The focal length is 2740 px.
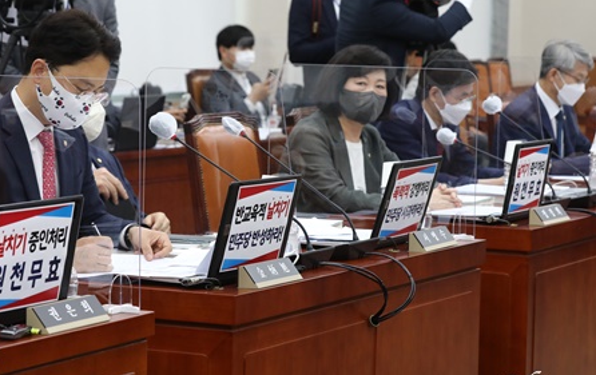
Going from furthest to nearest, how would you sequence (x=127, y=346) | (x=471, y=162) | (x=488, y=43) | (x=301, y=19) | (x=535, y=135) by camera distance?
(x=488, y=43) > (x=301, y=19) > (x=535, y=135) > (x=471, y=162) > (x=127, y=346)

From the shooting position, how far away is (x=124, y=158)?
17.5 feet

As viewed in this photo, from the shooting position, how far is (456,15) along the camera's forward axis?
8667 millimetres

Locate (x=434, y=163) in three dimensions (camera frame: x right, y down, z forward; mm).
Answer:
(296, -52, 5923)

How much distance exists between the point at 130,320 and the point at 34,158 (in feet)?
1.85

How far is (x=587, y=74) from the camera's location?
8.48m

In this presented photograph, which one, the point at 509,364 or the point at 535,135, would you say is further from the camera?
the point at 535,135

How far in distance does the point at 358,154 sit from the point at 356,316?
94 cm

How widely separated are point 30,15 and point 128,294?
138 inches

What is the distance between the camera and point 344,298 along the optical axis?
5039 millimetres

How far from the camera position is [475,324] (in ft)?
19.9

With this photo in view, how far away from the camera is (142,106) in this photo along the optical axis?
4740 mm

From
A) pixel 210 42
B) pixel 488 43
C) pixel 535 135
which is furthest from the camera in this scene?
pixel 488 43

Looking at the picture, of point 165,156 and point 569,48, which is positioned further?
point 569,48

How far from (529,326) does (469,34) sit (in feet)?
45.1

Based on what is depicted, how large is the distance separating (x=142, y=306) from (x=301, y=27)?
5.36m

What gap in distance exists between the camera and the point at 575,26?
22.1 m

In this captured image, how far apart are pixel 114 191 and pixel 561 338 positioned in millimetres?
1770

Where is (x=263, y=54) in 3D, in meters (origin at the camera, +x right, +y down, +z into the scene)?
(-0.19, -0.75, 15.33)

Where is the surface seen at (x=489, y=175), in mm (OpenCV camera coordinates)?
(473, -30, 6762)

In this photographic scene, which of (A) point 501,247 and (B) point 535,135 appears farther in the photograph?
(B) point 535,135

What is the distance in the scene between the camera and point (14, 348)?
3.59m

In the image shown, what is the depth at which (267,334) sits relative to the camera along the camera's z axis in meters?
4.61
